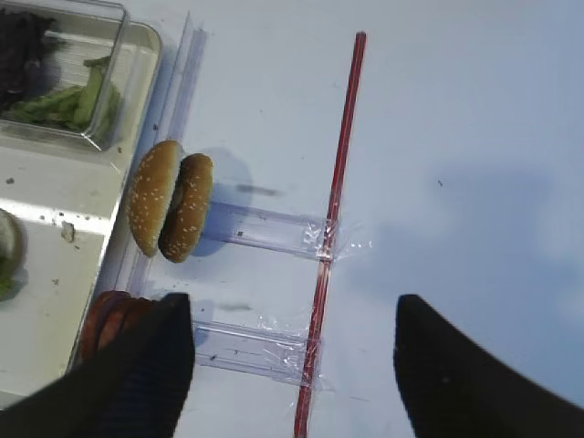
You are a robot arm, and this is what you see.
> you need to point at the red strip located at (x=303, y=408) - up or down in your camera picture?
down
> what's the forward distance to the red strip located at (x=303, y=408) from the fingertips along the gripper's axis
No need to be exact.
~190 millimetres
> What's the sideways correction so the jaws line up with the red strip located at (x=303, y=408)? No need to be exact.
right 9 millimetres
